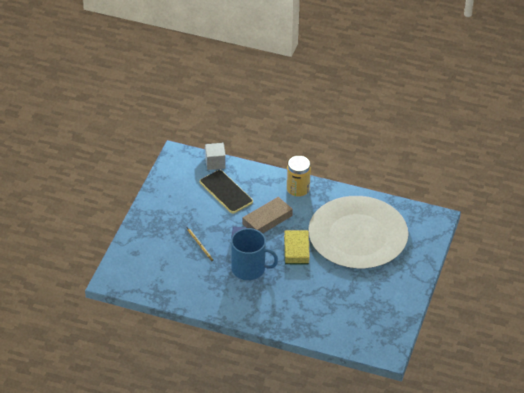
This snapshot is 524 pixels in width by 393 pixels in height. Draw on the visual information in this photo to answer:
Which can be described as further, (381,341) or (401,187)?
(401,187)

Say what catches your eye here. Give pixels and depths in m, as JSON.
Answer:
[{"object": "phone", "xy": [226, 191], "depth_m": 4.783}, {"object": "mug", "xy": [250, 255], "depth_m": 4.498}]

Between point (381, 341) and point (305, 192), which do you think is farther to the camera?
point (305, 192)

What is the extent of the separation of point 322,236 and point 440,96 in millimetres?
1526

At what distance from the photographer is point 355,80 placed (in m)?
6.105

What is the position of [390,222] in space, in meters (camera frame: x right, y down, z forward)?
(0.347, 0.069, 4.707)

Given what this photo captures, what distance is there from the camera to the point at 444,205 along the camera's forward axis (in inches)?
223.64

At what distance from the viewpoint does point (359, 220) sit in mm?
4719

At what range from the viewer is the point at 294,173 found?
4726 mm

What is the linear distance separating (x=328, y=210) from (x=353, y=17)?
1.761 m

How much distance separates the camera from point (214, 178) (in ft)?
15.809

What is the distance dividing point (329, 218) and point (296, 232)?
0.117 meters

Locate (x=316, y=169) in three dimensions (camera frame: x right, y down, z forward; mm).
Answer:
(180, -88, 5791)

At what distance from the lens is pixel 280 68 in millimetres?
6146

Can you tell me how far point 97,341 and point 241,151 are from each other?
93.3cm

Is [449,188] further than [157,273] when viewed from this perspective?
Yes

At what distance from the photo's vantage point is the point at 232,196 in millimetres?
4773

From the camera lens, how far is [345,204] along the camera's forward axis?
4.749m
